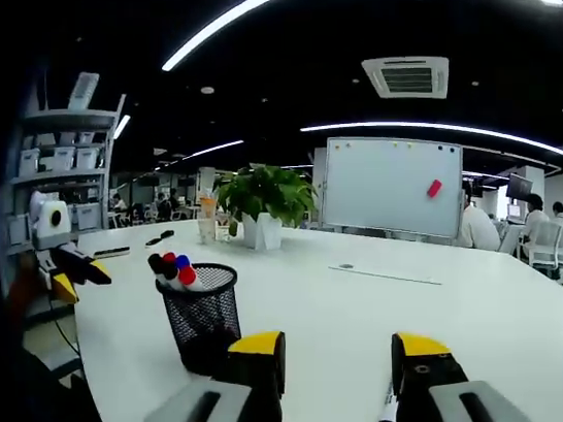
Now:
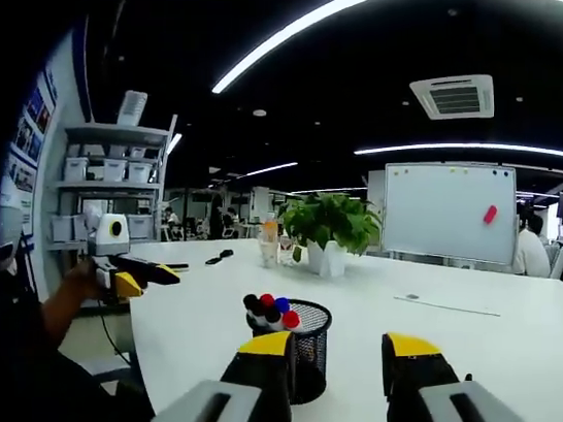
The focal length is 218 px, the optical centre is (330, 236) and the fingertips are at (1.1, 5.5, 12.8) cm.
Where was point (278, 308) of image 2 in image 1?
[176, 265]
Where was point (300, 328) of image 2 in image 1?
[198, 285]
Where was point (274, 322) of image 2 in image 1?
[172, 279]
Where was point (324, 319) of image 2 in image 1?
[229, 278]
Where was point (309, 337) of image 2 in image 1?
[210, 297]
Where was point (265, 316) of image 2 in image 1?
[164, 274]
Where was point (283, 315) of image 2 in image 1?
[179, 271]
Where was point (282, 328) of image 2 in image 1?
[181, 287]
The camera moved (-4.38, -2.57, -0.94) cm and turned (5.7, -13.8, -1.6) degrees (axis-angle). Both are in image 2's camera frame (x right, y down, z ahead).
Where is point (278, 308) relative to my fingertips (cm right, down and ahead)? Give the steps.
Same point in image 1: (176, 265)
Lens distortion: too large to triangulate
Depth by eye ~ 17.4 cm
Right of the camera ~ -4.4 cm
Down from the camera ~ 6.1 cm
Offset = (right, down, depth) - fingertips = (-4.4, 6.1, 17.4) - (1.1, 5.5, 12.8) = (-5.5, 0.6, 4.6) cm
Would the fingertips close on that exact spot? no
